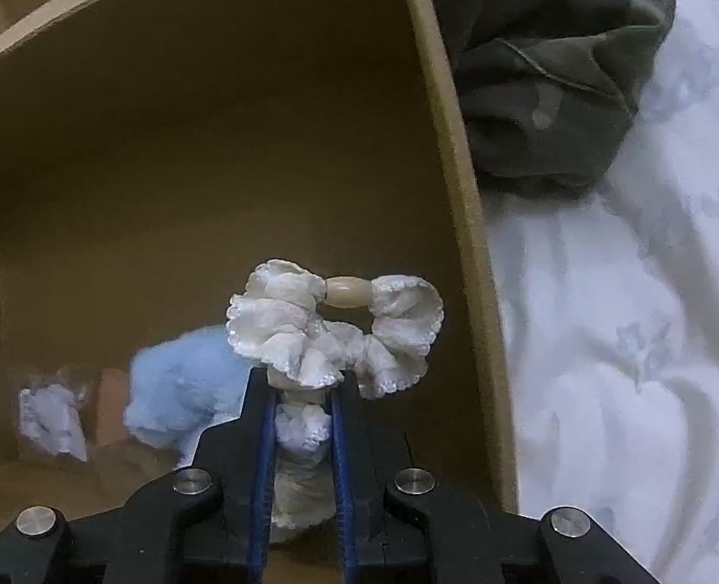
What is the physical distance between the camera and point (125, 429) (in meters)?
0.21

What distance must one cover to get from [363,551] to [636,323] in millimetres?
171

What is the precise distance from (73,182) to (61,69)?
0.11m

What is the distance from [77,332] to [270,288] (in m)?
0.16

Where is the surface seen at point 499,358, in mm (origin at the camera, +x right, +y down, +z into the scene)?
(28, 13, 96)

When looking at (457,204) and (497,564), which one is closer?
(497,564)

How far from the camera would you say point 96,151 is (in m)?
0.23

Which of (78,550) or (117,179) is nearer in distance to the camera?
(78,550)

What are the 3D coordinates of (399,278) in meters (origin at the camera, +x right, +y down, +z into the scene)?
(0.010, -0.004, 0.132)

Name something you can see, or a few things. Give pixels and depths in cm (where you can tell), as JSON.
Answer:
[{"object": "open cardboard box", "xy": [164, 118], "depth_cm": 21.3}, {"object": "cream lace scrunchie", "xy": [336, 331]}, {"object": "small clear bag", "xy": [54, 412]}, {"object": "fluffy blue scrunchie", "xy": [180, 388], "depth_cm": 16.6}, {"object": "camouflage garment", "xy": [540, 37], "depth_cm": 17.5}]

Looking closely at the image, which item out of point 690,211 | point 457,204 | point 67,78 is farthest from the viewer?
point 690,211

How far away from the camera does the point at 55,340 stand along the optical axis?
23.8cm

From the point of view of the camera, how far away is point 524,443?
18.7cm

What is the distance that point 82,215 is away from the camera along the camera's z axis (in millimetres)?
237

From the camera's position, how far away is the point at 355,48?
17.8 centimetres

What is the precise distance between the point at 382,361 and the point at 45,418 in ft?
0.68

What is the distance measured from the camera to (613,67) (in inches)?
6.53

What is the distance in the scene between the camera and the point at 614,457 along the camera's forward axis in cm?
17.7
